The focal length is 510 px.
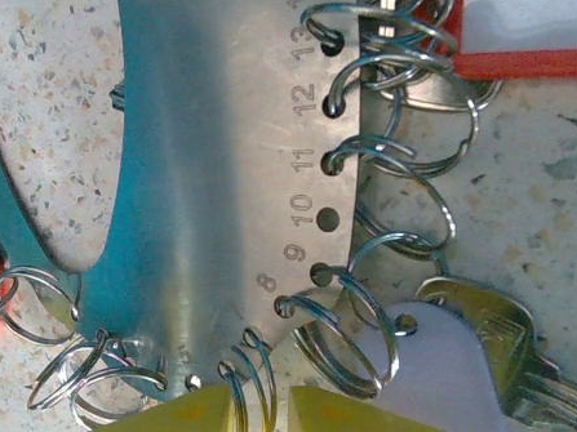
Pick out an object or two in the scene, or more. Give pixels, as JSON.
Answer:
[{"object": "keyring", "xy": [334, 148]}]

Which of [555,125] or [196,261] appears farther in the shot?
[196,261]

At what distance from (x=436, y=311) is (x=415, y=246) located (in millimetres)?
12

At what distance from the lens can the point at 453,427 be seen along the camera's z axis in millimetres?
83

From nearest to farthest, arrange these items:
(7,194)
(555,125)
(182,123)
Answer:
1. (555,125)
2. (182,123)
3. (7,194)

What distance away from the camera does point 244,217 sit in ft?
0.328

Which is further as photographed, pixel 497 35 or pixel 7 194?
pixel 7 194

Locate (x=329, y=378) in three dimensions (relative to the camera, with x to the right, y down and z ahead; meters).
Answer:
(0.008, 0.031, 0.096)

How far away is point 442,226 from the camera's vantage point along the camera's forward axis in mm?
87

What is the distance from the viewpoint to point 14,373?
0.134m

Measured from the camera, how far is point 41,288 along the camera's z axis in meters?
0.126

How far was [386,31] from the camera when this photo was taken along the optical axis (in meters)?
0.085

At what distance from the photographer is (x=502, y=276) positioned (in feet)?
0.278

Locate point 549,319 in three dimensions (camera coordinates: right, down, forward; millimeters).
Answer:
(41, 16, 83)

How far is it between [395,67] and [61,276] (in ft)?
0.301

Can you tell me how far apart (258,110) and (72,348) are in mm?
78

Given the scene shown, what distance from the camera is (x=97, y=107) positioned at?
11.2cm

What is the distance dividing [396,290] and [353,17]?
1.88 inches
